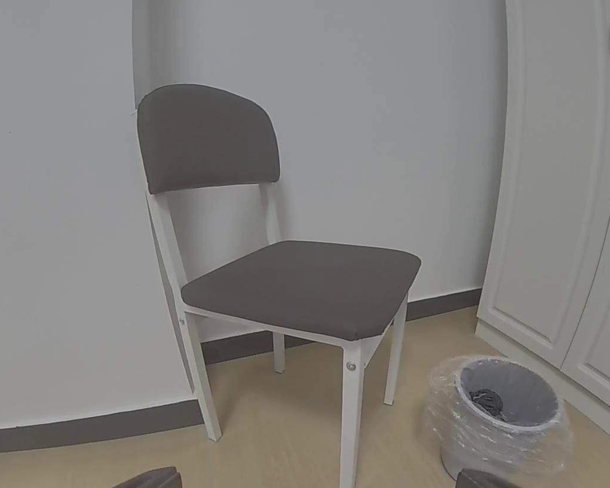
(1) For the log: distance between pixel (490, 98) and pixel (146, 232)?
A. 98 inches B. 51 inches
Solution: B.
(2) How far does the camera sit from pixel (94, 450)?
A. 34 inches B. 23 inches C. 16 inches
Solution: B.
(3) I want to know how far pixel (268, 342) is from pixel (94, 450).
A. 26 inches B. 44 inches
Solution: A.
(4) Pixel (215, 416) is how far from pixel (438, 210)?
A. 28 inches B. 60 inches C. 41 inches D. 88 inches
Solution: C.
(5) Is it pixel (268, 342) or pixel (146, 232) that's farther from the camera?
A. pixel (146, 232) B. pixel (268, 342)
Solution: B.
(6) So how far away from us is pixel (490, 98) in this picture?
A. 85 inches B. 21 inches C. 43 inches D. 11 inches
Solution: C.
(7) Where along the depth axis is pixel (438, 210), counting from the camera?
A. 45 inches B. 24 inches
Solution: A.
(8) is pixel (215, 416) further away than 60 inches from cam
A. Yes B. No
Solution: B.
